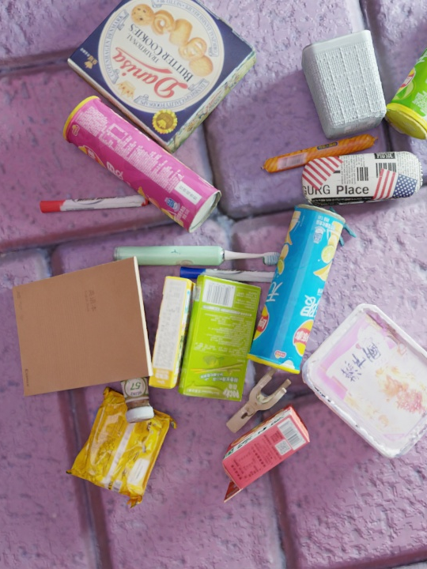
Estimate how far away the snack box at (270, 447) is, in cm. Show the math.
Edge pixels: (224, 498), (309, 436)
Physical span across the view ≈ 13.3 cm
Span in pixels = √((309 - 224)² + (498 - 436)²) = 105 px
Focal length ≈ 730 px
Depth = focal length · physical span / span in pixels = 730 · 13.3 / 105 = 92.5 cm
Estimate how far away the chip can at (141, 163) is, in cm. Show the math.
Edge pixels: (72, 111), (209, 215)
Physical span across the view ≈ 22.9 cm
Span in pixels = √((209 - 72)² + (215 - 111)²) = 172 px
Depth = focal length · physical span / span in pixels = 730 · 22.9 / 172 = 97.2 cm
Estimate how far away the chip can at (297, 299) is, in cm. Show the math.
Edge pixels: (322, 207), (272, 368)
Physical span across the view ≈ 21.8 cm
Span in pixels = √((322 - 272)² + (368 - 207)²) = 169 px
Depth = focal length · physical span / span in pixels = 730 · 21.8 / 169 = 94.2 cm
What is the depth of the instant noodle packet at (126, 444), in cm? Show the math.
Edge pixels: (169, 416), (128, 504)
Physical span across the view ≈ 12.9 cm
Span in pixels = √((169 - 128)² + (504 - 416)²) = 97 px
Depth = focal length · physical span / span in pixels = 730 · 12.9 / 97 = 97.1 cm
